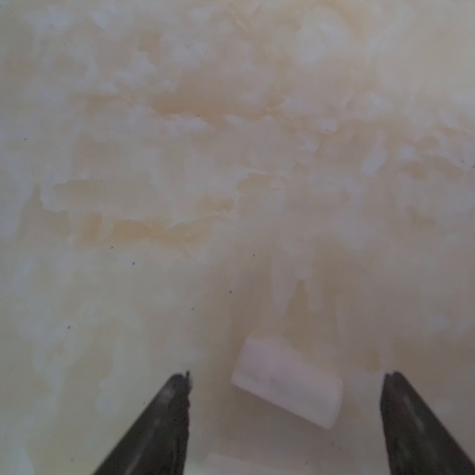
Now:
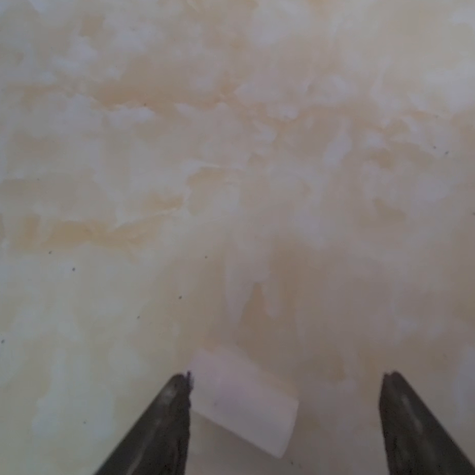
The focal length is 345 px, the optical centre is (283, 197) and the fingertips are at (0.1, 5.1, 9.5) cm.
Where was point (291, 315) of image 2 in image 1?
[332, 310]
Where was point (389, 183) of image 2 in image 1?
[421, 193]
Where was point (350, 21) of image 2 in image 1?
[385, 44]
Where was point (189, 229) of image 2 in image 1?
[239, 229]
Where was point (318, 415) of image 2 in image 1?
[356, 400]
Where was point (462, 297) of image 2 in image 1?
out of view
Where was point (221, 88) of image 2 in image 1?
[268, 102]
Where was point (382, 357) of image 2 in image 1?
[413, 352]
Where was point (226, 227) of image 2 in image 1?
[272, 228]
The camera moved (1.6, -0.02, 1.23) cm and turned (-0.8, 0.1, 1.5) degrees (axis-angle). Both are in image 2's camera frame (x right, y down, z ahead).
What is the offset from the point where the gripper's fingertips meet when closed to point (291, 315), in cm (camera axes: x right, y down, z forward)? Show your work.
Match in image 1: (332, 310)
Lens distortion: small
Without the rotation = (332, 310) rotated by (0.8, -0.1, -1.5) degrees = (334, 303)
Parallax in x = 334 - 291 = 43 px
Pixels from centre = 334 - 283 = 51 px
Depth = (focal length * move right - pixels from centre * move ahead) / parallax = (345 * 1.6 - 51 * 1.23) / 43 = (552 - 62.73) / 43 = 489.27 / 43 = 11.4 cm
Right of the camera ≈ 0.3 cm
Down from the camera ≈ 3.7 cm
Offset = (right, down, depth) - fingertips = (0.3, 3.7, 11.4) - (0.1, 5.1, 9.5) = (0.2, -1.4, 1.9) cm
Would the fingertips close on that exact spot? no
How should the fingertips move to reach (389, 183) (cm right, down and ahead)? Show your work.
Match in image 1: (421, 193)
Lens distortion: small
Without the rotation = (421, 193) rotated by (0.8, -0.1, -1.5) degrees = (420, 185)
Parallax in x = 420 - 389 = 31 px
Pixels from centre = 420 - 283 = 137 px
Depth = (focal length * move right - pixels from centre * move ahead) / parallax = (345 * 1.6 - 137 * 1.23) / 31 = (552 - 168.51) / 31 = 383.49 / 31 = 12.4 cm
Right of the camera = (x - centre x) * depth / focal length = (389 - 283) * 12.4 / 345 = 3.8 cm
Down from the camera = (y - centre y) * depth / focal length = (183 - 197) * 12.4 / 345 = -0.5 cm
Offset = (right, down, depth) - fingertips = (3.8, -0.5, 12.4) - (0.1, 5.1, 9.5) = (3.7, -5.6, 2.9) cm
Would the fingertips close on that exact spot? no
